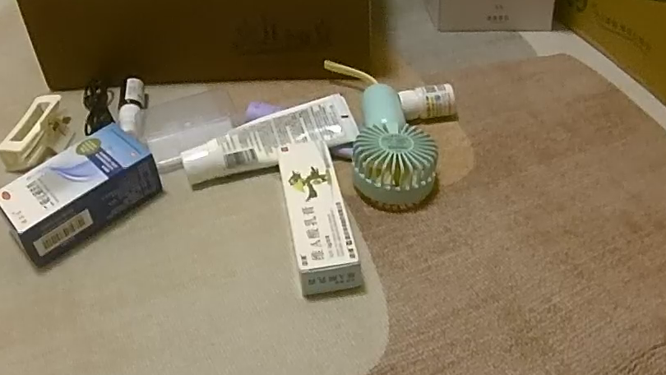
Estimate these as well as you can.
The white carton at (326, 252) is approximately 0.039m in width.
